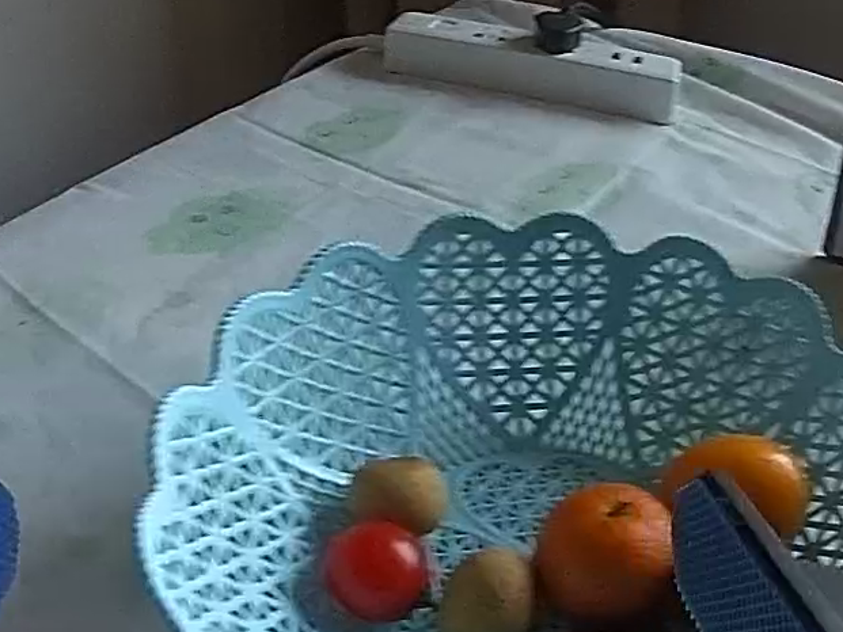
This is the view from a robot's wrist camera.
Does the small tan fruit at column 402, row 490 fail to be farther from the camera than the white power strip?
A: no
B: yes

B

Scanning the photo from top to bottom, which of the red tomato at column 372, row 563 or the white power strip would you reach first?
A: the white power strip
B: the red tomato

A

Plotting raw top-origin pixel (x, y) centers on a standard y-up chart, which point sits nearer the chart's top, the white power strip or the small tan fruit at column 402, row 490?
A: the small tan fruit
B: the white power strip

A

Would a camera move just long enough to touch the small tan fruit at column 402, row 490 be too short to touch the white power strip?
A: yes
B: no

A

